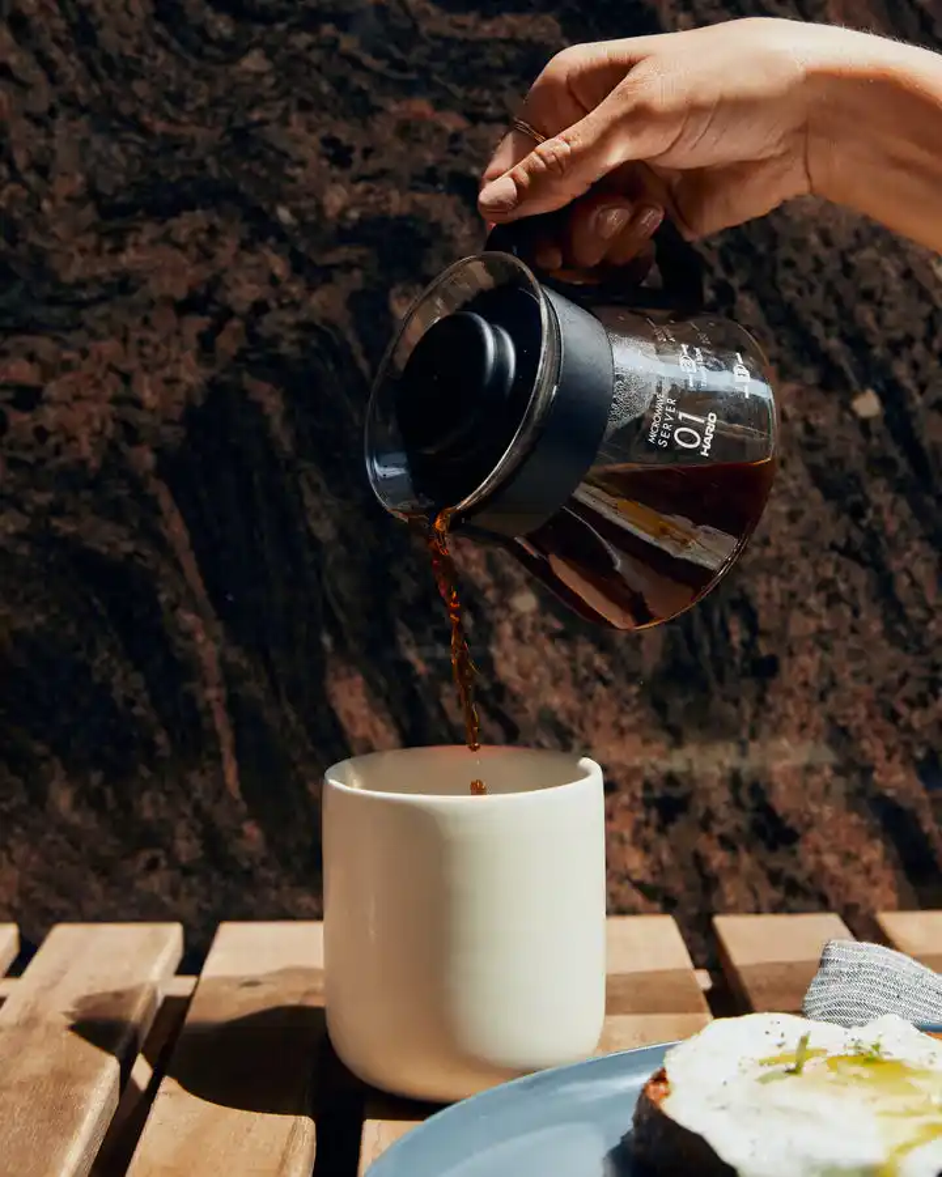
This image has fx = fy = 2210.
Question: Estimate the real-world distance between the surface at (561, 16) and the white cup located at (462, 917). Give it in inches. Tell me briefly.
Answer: About 15.0 inches.

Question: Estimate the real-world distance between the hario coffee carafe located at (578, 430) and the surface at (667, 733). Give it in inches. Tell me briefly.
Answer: About 10.5 inches.

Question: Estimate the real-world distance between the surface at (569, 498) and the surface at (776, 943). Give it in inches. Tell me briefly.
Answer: About 9.8 inches.

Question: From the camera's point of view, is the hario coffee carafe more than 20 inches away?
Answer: Yes

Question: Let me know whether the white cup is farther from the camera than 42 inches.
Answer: No

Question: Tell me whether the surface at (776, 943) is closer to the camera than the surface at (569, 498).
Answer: No

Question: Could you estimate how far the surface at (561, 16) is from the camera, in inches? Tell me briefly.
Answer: Depth: 33.5 inches.

